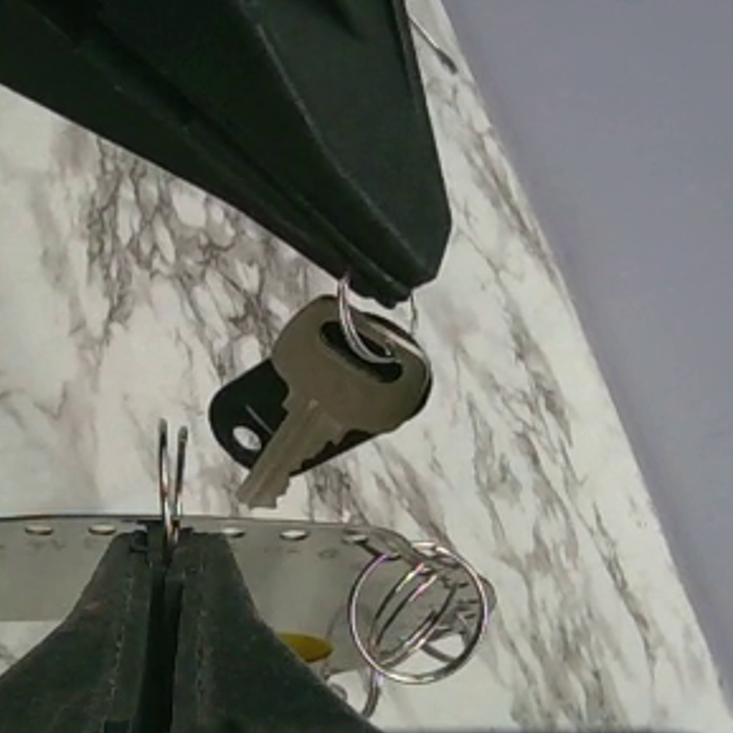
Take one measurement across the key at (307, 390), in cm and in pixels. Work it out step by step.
Physical size ≈ 2.1 cm
Edges: (277, 342), (343, 447)
Size in pixels = √((343 - 277)² + (447 - 342)²) = 124 px
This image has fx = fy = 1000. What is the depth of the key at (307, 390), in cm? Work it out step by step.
Depth = focal length × physical size / size in pixels = 1000 × 2.1 / 124 = 16.9 cm
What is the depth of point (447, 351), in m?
0.598
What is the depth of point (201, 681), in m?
0.087
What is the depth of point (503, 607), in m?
0.535
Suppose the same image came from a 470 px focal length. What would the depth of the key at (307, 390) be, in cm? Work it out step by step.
Depth = focal length × physical size / size in pixels = 470 × 2.1 / 124 = 8.0 cm
